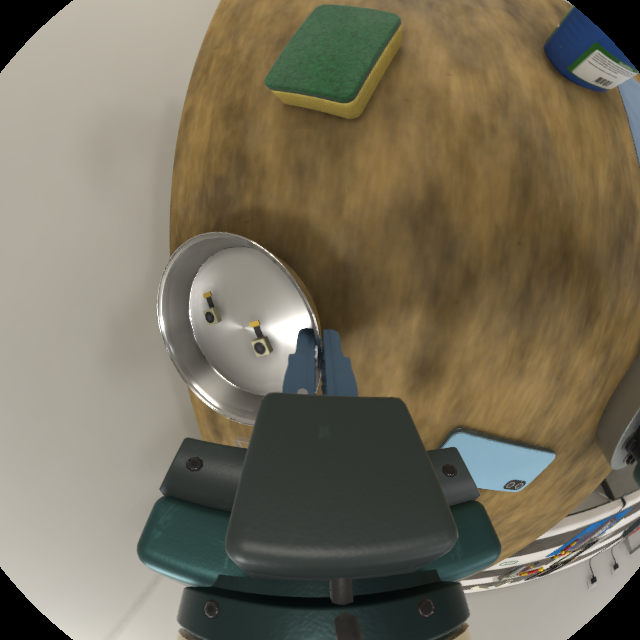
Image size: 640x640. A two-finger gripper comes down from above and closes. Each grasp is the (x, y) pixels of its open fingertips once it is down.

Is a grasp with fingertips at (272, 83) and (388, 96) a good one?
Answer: Yes

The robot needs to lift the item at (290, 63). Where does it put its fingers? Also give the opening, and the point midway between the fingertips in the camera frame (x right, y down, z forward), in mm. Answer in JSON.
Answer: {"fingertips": [[272, 97], [393, 82]], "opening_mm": 88, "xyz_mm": [7, -161, 113]}

